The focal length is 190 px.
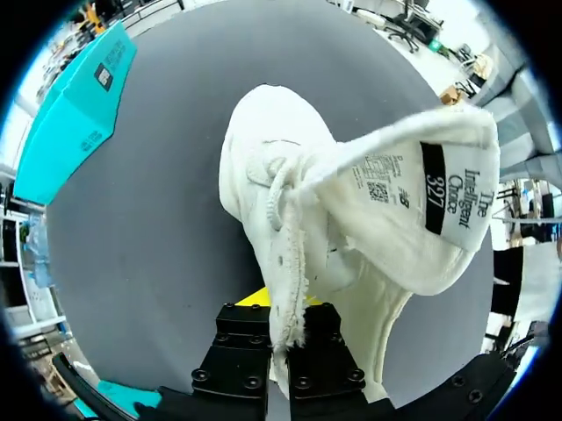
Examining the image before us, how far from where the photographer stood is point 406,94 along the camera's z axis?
23.0 cm

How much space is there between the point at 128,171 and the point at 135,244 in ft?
0.329

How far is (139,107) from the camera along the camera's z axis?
200 millimetres

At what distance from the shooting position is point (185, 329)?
0.166 m

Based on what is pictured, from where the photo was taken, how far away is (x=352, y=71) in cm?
22.7

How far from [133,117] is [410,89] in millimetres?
504

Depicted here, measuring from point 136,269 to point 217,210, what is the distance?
133mm

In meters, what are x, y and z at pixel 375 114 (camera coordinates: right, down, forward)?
(0.140, -0.147, 0.215)

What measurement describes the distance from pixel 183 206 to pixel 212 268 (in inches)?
2.92

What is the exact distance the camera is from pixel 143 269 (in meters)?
0.172

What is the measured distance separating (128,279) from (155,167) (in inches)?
5.81

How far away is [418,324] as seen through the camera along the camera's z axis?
0.179m

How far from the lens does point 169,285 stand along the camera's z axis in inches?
6.78

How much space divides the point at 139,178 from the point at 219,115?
0.132 m

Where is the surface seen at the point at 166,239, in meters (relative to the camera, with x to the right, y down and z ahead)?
(-0.126, 0.028, 0.179)

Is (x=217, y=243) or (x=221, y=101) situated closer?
(x=217, y=243)

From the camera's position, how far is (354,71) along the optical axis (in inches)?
8.94

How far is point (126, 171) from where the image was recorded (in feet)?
0.610

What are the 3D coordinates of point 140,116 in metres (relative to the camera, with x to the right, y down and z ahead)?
(-0.216, -0.155, 0.198)
